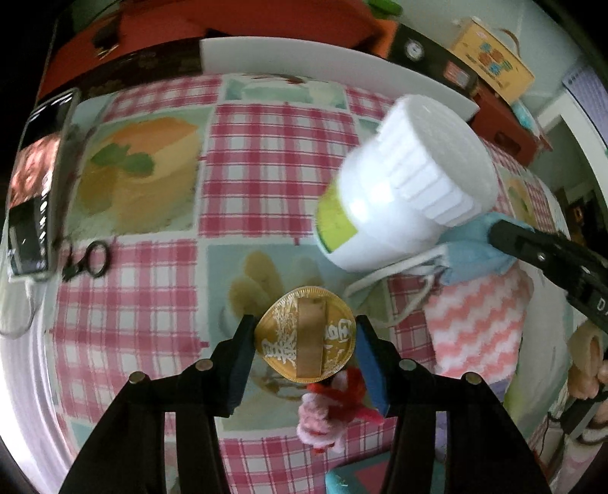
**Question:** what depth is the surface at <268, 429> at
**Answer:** Depth: 0.140 metres.

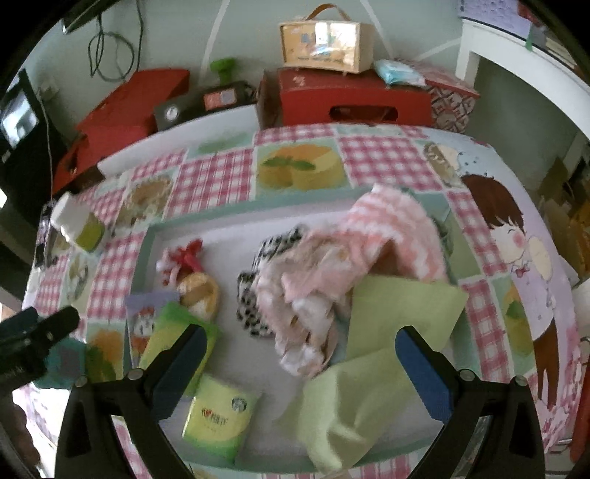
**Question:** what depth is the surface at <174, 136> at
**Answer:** Depth: 0.338 metres.

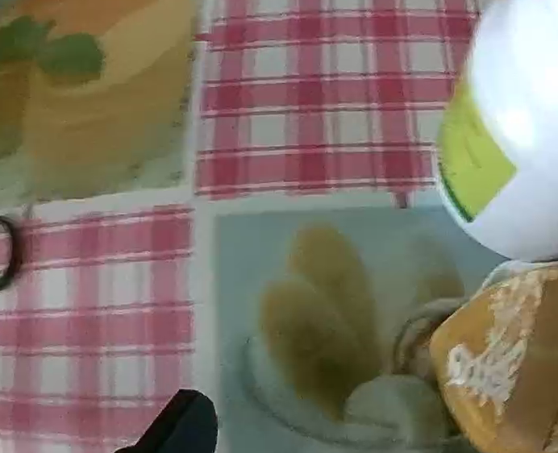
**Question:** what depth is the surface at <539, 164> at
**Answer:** Depth: 0.077 metres.

